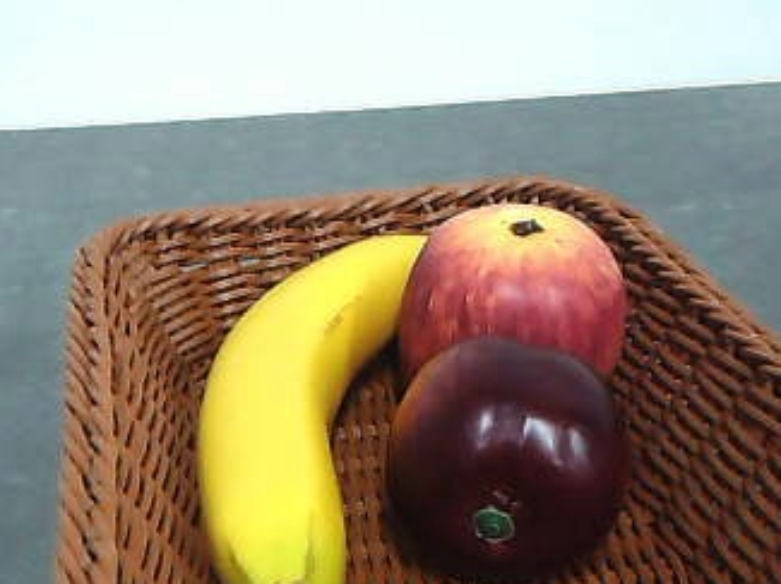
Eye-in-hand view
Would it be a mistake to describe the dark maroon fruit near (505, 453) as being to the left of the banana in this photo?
yes

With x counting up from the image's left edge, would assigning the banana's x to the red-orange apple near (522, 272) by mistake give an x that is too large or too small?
too small

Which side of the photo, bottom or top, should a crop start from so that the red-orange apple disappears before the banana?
top

